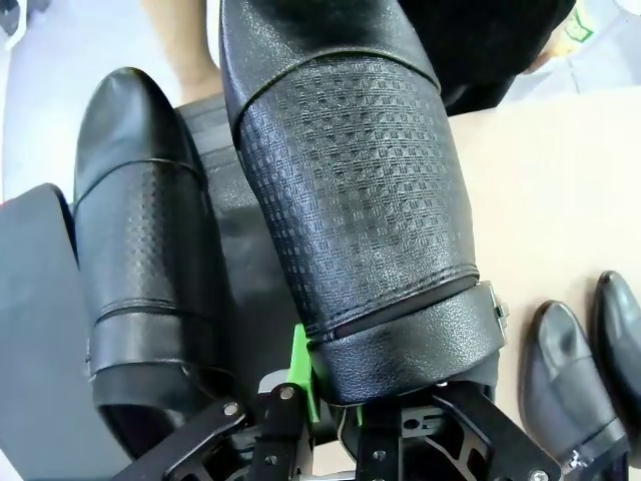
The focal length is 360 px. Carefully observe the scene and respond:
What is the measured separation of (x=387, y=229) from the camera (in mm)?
98

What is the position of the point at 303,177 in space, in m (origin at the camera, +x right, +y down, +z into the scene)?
(-0.005, -0.019, 0.101)

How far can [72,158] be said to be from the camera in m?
1.23

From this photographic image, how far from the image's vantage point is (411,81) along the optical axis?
0.10 meters

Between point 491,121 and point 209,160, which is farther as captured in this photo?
point 491,121

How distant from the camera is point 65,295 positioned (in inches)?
8.07

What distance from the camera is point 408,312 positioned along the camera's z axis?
0.10 metres

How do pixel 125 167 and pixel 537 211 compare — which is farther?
pixel 537 211

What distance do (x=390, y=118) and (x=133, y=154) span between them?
0.14m

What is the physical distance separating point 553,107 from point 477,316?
1.245 feet

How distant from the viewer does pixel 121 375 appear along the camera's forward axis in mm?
127

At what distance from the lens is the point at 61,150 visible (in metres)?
1.23

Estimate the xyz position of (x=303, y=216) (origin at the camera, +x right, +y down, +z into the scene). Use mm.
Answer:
(-5, -8, 103)

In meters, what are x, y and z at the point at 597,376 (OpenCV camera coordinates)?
(0.275, 0.129, 0.272)

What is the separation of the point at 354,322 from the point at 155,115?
154mm

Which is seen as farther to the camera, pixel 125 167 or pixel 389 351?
pixel 125 167

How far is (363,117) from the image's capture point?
9.9cm

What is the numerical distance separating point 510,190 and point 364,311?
30.4 cm

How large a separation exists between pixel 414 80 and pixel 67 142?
1.63 metres

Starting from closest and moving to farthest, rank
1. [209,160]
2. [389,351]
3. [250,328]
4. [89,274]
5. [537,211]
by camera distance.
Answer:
[389,351]
[89,274]
[209,160]
[250,328]
[537,211]

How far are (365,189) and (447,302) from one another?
3.9cm

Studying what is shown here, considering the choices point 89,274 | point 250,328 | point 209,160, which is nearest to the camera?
point 89,274

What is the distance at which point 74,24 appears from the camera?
4.244 ft
